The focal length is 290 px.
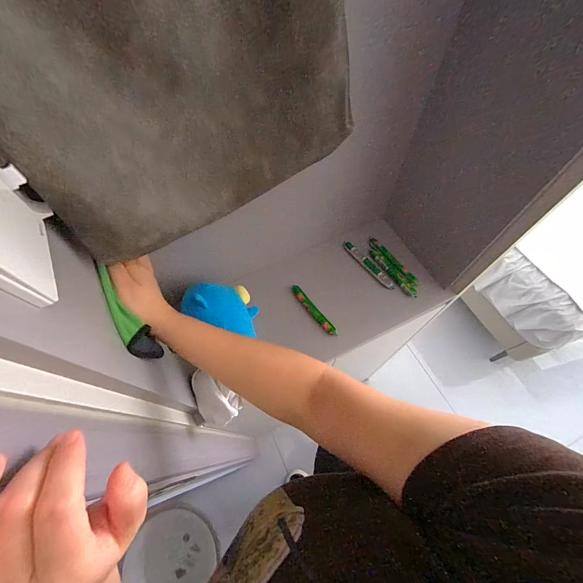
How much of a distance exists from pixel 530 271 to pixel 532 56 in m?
0.996

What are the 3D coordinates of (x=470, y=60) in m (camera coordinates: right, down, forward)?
(0.275, -0.355, 0.470)

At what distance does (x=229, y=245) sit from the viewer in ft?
2.241

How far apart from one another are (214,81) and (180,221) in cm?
14.3

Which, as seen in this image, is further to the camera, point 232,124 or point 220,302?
point 220,302

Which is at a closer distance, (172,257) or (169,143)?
(169,143)

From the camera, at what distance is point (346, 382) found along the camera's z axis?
309 millimetres

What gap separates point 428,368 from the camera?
2032mm

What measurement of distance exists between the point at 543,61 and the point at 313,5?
32.5 cm

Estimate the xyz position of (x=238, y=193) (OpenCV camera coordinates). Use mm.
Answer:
(-69, -126, 379)

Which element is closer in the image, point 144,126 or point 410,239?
point 144,126

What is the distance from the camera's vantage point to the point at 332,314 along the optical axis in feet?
2.198

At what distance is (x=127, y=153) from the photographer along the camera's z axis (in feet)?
0.866

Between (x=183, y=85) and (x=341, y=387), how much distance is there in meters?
0.325

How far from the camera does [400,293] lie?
0.636 metres

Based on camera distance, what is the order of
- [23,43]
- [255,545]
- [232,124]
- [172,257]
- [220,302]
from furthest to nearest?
1. [172,257]
2. [220,302]
3. [232,124]
4. [255,545]
5. [23,43]

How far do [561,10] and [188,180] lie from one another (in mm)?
478

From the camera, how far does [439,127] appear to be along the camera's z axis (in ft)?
1.755

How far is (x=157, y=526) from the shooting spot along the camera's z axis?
120.4 cm

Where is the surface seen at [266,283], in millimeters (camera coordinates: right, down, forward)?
(-62, -18, 700)

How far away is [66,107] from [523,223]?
56.5 centimetres

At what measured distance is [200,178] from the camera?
0.332 meters

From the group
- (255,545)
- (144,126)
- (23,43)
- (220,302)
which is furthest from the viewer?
(220,302)
